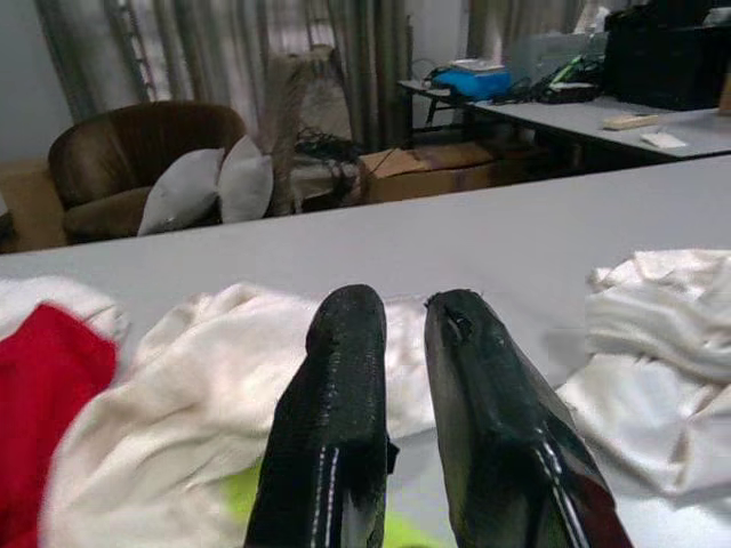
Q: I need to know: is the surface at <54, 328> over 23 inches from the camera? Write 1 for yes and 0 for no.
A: 0
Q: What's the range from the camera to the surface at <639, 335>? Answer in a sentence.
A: The surface at <639, 335> sits 11.1 inches from the camera.
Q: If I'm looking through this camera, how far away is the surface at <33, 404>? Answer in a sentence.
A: The picture puts the surface at <33, 404> at a depth of 9.3 inches.
